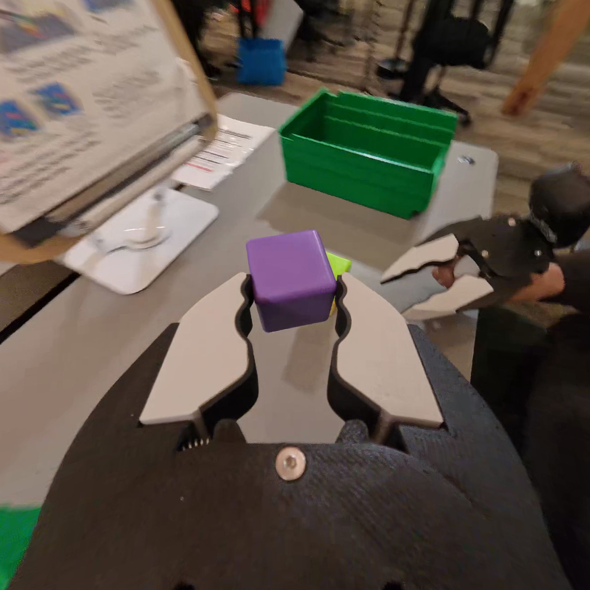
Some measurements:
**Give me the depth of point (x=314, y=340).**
That's 0.342 metres.

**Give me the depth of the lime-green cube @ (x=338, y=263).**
That's 0.305 metres.

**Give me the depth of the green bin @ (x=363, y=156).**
That's 0.402 metres.

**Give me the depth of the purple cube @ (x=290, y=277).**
That's 0.123 metres.

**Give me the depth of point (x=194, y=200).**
That's 0.490 metres.

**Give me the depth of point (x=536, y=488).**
That's 0.252 metres.

